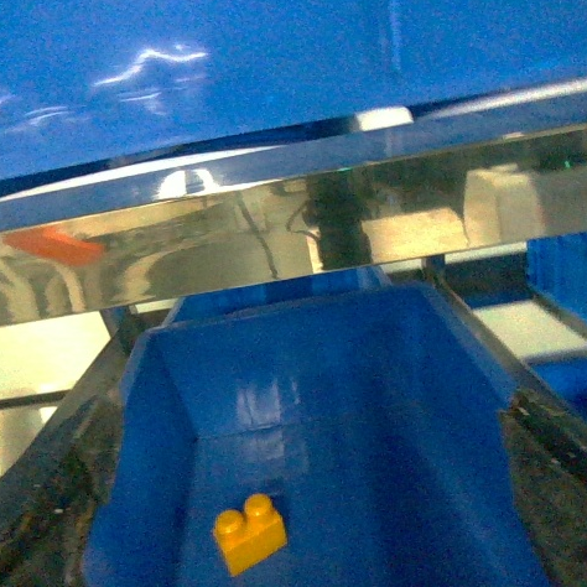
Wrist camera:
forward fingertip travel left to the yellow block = 219 millimeters.
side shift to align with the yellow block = 18 millimeters left.
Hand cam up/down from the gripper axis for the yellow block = Down.
